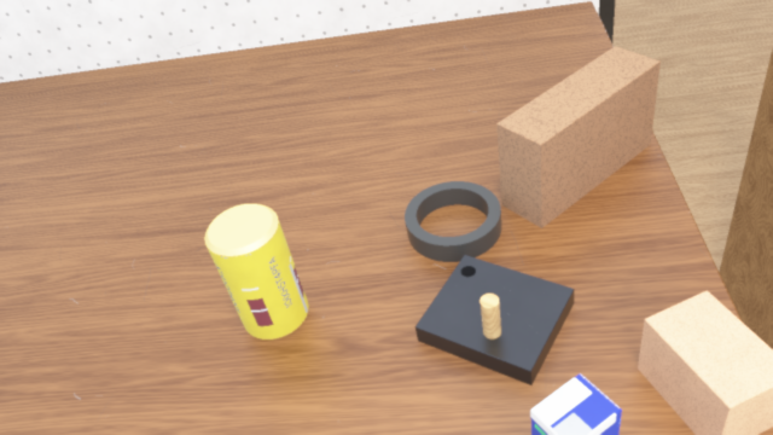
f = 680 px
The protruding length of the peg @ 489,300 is 4.1 cm.
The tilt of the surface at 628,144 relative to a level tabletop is 90°.
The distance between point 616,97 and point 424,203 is 22.4 cm.
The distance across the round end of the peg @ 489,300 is 1.6 cm.
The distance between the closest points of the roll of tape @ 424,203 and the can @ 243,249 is 12.4 cm.
